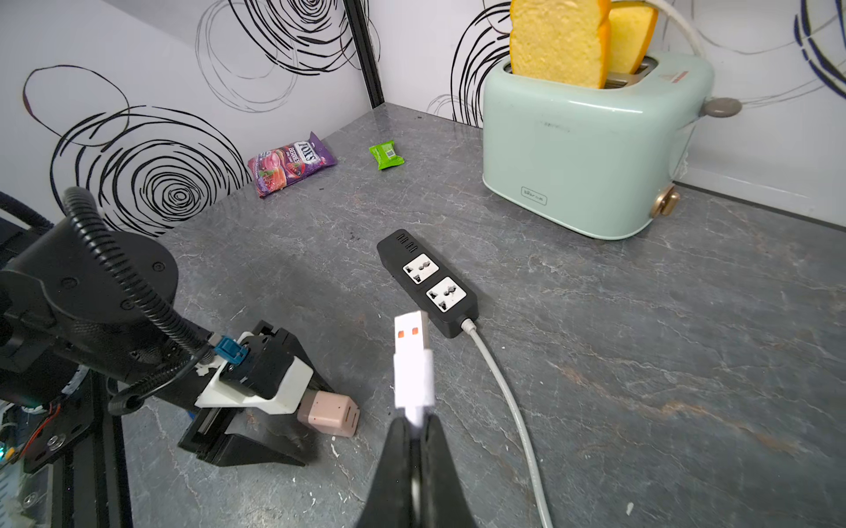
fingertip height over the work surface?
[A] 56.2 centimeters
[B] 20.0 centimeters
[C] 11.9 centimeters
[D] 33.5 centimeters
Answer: B
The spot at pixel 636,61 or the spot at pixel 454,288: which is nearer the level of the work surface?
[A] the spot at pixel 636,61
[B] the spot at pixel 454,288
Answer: B
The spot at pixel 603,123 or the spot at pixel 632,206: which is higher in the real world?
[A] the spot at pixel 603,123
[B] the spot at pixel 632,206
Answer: A
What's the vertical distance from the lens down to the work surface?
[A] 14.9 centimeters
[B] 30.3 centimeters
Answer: B
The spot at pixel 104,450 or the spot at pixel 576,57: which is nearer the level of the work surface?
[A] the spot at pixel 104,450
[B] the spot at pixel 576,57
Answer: A
